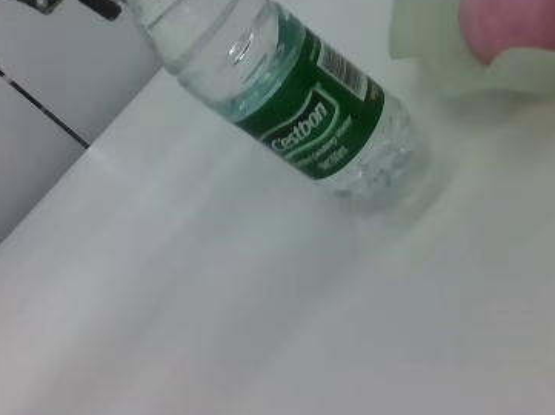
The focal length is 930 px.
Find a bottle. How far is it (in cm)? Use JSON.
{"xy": [228, 42], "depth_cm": 41.9}
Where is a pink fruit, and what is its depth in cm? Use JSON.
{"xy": [532, 0], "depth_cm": 44.1}
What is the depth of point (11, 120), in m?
0.864
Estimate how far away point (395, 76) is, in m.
0.581
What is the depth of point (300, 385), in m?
0.436
